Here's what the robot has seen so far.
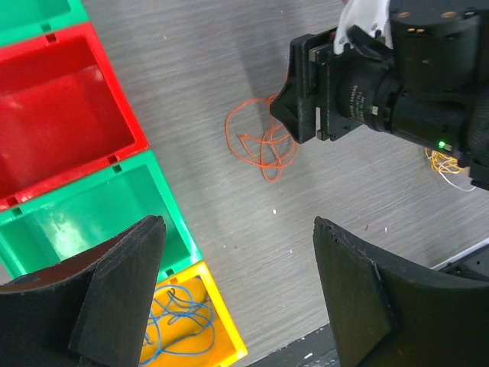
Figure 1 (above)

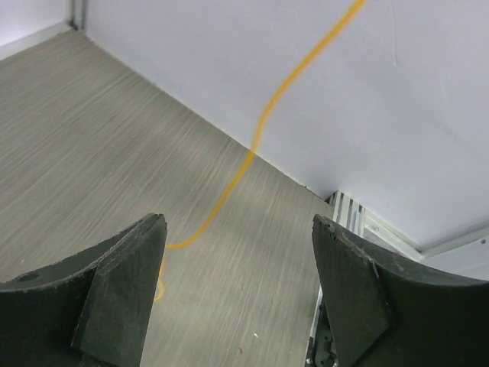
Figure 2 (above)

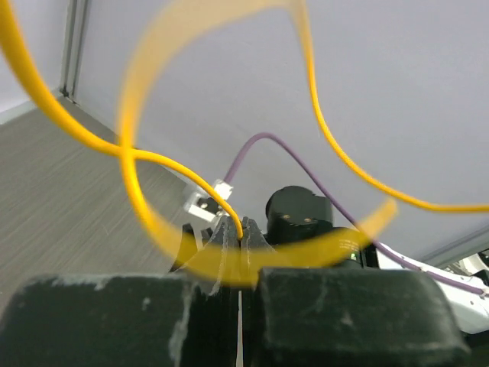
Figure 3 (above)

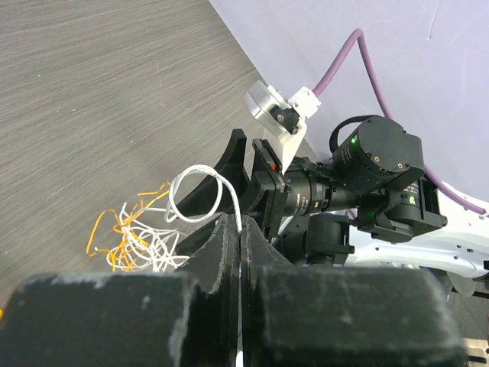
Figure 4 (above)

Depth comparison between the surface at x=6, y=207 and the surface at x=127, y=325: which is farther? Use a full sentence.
Between the surface at x=6, y=207 and the surface at x=127, y=325, the greater distance from the camera belongs to the surface at x=6, y=207.
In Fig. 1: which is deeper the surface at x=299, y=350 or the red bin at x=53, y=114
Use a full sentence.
Comparing the red bin at x=53, y=114 and the surface at x=299, y=350, the more distant object is the surface at x=299, y=350.
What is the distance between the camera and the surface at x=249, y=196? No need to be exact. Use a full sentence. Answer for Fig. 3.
The surface at x=249, y=196 is at a depth of 83 centimetres.
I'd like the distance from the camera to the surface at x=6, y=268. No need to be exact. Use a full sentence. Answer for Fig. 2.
The distance between the lens and the surface at x=6, y=268 is 37 centimetres.
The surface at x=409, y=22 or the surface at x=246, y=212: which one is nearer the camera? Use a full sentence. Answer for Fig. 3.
Comparing the surface at x=409, y=22 with the surface at x=246, y=212, the nearer to the camera is the surface at x=409, y=22.
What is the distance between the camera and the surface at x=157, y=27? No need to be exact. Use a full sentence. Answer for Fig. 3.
The surface at x=157, y=27 appears at a camera distance of 64 centimetres.
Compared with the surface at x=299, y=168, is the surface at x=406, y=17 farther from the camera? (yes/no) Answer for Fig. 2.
No.
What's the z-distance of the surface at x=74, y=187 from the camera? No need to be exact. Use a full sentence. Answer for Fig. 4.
The surface at x=74, y=187 is at a depth of 41 centimetres.
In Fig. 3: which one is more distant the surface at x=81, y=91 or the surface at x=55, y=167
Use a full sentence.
Given the surface at x=81, y=91 and the surface at x=55, y=167, the farther one from the lens is the surface at x=81, y=91.
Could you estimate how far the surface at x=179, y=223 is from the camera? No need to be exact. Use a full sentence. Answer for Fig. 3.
The photo places the surface at x=179, y=223 at a depth of 71 centimetres.
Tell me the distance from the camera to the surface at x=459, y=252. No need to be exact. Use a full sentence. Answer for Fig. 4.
The camera is separated from the surface at x=459, y=252 by 43 centimetres.
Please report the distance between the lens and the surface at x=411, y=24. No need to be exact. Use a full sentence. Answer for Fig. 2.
In camera coordinates, the surface at x=411, y=24 has a depth of 47 centimetres.
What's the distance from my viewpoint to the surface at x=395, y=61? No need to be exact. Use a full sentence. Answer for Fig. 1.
The surface at x=395, y=61 sits 18 centimetres from the camera.
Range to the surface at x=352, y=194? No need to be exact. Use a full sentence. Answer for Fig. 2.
The distance between the camera and the surface at x=352, y=194 comes out to 75 centimetres.
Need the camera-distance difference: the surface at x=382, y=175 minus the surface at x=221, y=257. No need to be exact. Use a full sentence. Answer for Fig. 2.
The surface at x=382, y=175 sits deeper in the scene than the surface at x=221, y=257, by 17 centimetres.
